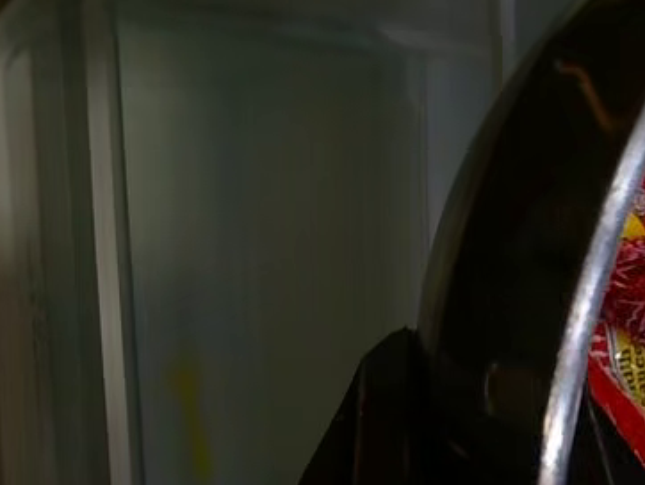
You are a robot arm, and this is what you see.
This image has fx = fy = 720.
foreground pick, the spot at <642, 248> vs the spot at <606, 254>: spot at <606, 254>
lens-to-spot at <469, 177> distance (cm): 8.1
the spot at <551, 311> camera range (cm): 6.5
